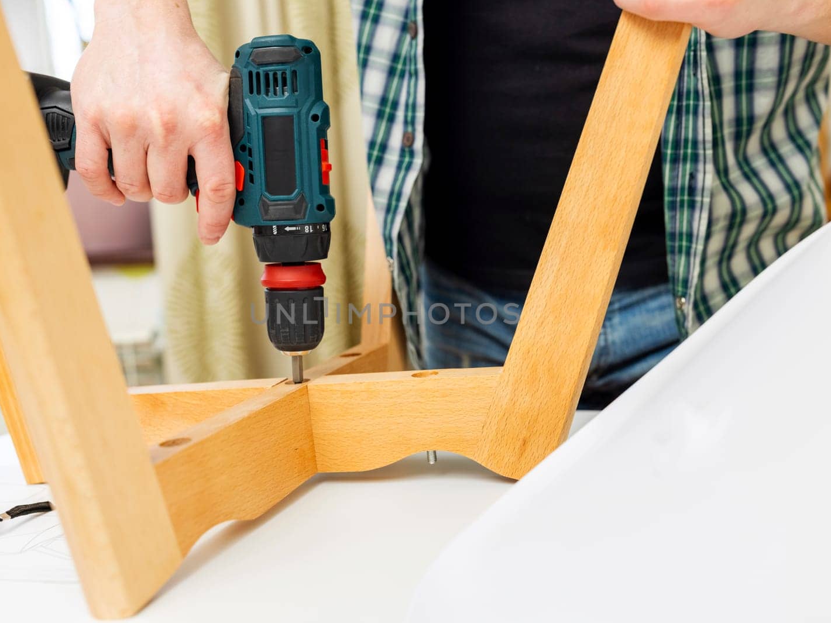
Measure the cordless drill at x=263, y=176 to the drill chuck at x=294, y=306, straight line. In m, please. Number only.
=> 0.085
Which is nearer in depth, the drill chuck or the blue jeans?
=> drill chuck
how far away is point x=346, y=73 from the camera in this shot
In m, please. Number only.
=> 1.234
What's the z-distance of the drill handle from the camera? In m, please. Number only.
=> 0.655
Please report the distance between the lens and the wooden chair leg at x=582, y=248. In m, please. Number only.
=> 0.579
